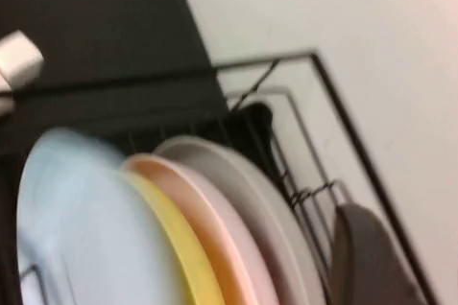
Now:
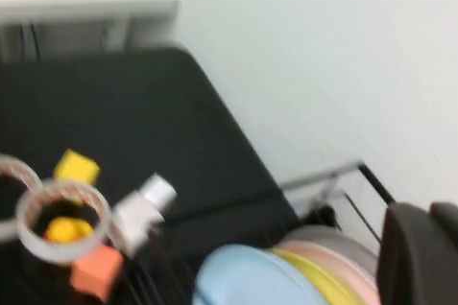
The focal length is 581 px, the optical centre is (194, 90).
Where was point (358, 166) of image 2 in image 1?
[311, 56]
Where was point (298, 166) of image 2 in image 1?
[235, 45]
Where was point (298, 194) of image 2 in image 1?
[231, 82]
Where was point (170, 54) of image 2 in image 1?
out of view
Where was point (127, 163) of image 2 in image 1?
out of view
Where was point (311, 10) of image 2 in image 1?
out of view
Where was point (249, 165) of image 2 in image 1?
[173, 36]
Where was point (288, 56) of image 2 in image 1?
out of view
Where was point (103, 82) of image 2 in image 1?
out of view
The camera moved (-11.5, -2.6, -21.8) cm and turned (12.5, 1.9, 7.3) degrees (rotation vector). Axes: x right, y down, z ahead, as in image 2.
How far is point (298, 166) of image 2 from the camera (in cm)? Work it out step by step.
In image 1: (235, 45)
Lens distortion: small
Without the rotation = (235, 45) rotated by (-12.5, -1.9, -7.3) degrees = (218, 168)
Parallax in x = 218 - 298 = -80 px
Pixels from centre = 218 - 194 = 24 px
Depth = (focal length · move right - pixels from centre · move ahead) / parallax = (581 · (-11.5) - 24 · (-21.8)) / (-80) = (-6681.5 - (-523.2)) / (-80) = -6158.3 / (-80) = 77.0 cm
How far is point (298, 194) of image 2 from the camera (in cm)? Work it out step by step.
In image 1: (231, 82)
Lens distortion: small
Without the rotation = (231, 82) rotated by (-12.5, -1.9, -7.3) degrees = (219, 206)
Parallax in x = 219 - 298 = -79 px
Pixels from centre = 219 - 194 = 25 px
Depth = (focal length · move right - pixels from centre · move ahead) / parallax = (581 · (-11.5) - 25 · (-21.8)) / (-79) = (-6681.5 - (-545)) / (-79) = -6136.5 / (-79) = 77.7 cm
